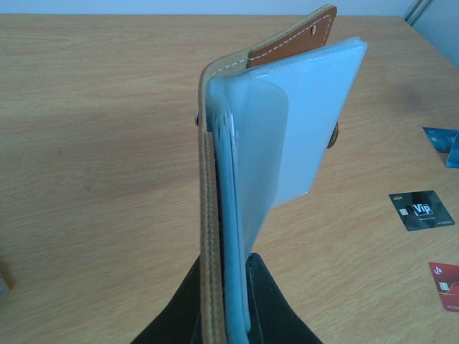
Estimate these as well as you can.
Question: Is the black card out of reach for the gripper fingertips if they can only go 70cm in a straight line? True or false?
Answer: false

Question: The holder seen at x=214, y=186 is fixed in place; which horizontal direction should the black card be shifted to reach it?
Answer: left

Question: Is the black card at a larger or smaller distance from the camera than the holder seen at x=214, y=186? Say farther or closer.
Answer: farther

